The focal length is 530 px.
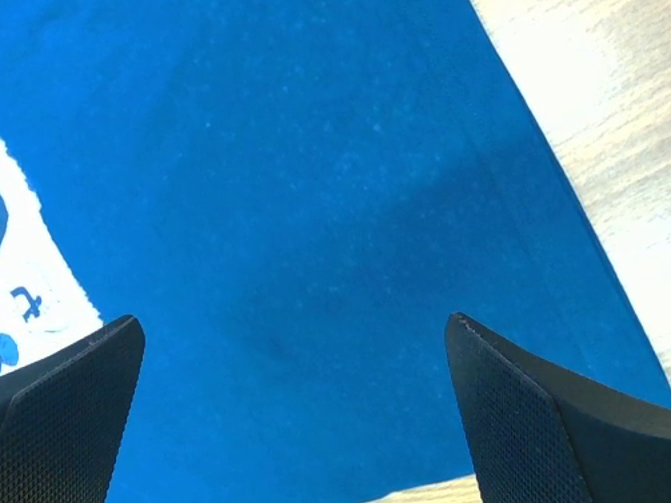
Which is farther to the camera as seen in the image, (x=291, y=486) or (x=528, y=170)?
(x=291, y=486)

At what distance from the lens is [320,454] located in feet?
0.958

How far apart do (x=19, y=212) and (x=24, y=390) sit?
276 mm

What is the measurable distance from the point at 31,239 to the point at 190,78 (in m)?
0.150

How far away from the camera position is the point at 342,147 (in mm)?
258

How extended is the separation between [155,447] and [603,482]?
0.307m

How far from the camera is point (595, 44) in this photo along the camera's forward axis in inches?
8.80

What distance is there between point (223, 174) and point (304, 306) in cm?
8.3

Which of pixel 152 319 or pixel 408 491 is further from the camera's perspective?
pixel 152 319

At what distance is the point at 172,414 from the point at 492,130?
9.50 inches

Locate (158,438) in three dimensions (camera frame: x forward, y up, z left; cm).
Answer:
(32.0, -11.7, 11.1)

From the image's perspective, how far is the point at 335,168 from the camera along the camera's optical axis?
0.856 ft

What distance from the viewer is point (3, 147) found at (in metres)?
0.313

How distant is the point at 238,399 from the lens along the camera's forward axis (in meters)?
0.300

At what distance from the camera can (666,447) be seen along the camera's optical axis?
0.191 feet

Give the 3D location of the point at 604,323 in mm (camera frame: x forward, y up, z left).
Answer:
(241, -33, -122)

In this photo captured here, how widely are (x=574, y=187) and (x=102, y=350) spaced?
20.4 cm

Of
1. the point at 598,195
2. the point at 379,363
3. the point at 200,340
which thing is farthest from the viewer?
the point at 200,340

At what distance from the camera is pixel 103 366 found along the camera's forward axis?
0.119 meters

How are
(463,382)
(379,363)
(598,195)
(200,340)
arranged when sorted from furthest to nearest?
(200,340), (379,363), (598,195), (463,382)

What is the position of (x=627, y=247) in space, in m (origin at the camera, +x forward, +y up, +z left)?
(0.234, 0.002, -0.128)

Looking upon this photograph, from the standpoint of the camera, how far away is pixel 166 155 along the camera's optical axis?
0.284 meters

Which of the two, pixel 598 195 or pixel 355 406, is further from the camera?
pixel 355 406
